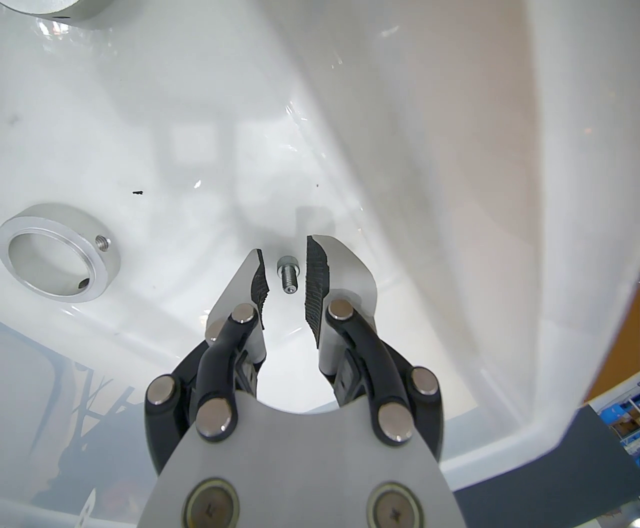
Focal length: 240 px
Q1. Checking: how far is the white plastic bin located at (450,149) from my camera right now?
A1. 112 mm.

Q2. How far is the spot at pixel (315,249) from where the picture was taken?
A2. 114 mm.

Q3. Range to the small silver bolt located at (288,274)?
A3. 129 mm.

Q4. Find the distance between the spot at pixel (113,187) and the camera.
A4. 106 mm.

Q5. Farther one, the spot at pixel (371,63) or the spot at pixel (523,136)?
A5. The spot at pixel (523,136).

